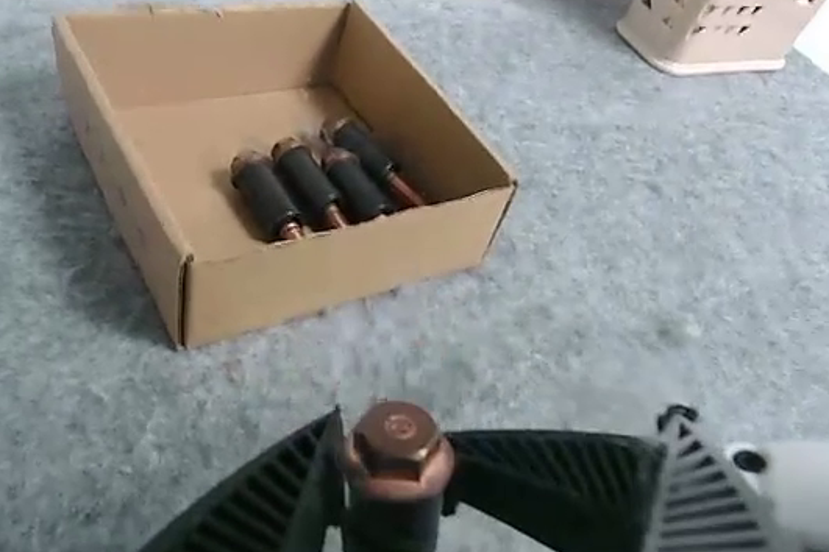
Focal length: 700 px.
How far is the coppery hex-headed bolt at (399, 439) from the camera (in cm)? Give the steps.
True size: about 1.5 cm
Edges: (353, 436), (440, 443)
Apparent size = sqrt((440 - 353)^2 + (443 - 436)^2) = 87 px
Depth = focal length * true size / apparent size = 700 * 1.5 / 87 = 12.1 cm
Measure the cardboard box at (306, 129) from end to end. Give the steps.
True size: about 15.6 cm
Edges: (102, 189), (439, 91)
Apparent size = sqrt((439 - 102)^2 + (189 - 91)^2) = 351 px
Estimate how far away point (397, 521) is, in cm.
12.2
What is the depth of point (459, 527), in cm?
24.3
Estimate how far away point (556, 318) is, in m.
0.326
